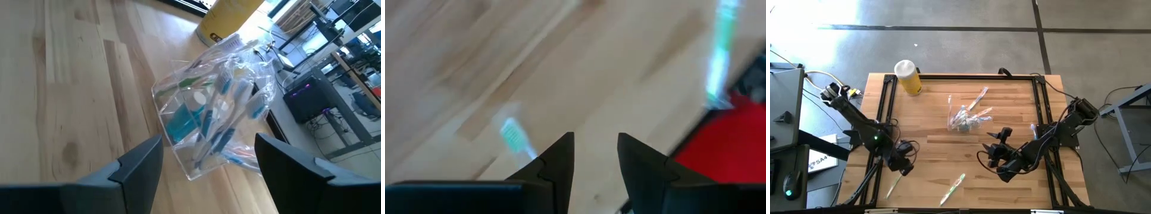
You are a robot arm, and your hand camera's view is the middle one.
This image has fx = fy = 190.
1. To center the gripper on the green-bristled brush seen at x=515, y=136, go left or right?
left
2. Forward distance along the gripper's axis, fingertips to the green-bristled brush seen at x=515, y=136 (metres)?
0.065
